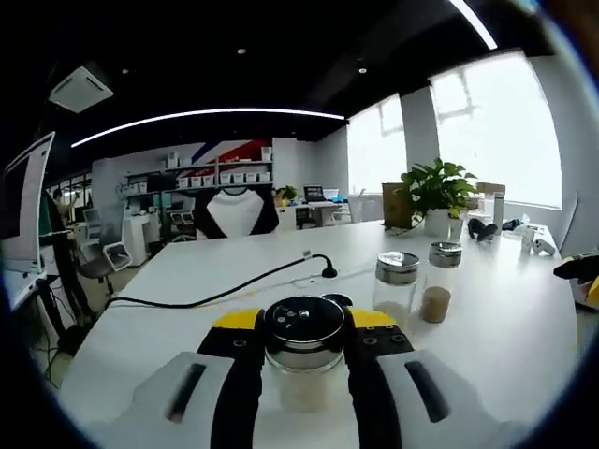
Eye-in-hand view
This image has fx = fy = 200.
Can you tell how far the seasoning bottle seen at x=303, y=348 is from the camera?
3.1 in

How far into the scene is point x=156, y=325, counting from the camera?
9.0 in

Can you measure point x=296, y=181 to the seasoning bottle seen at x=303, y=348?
200.5 in

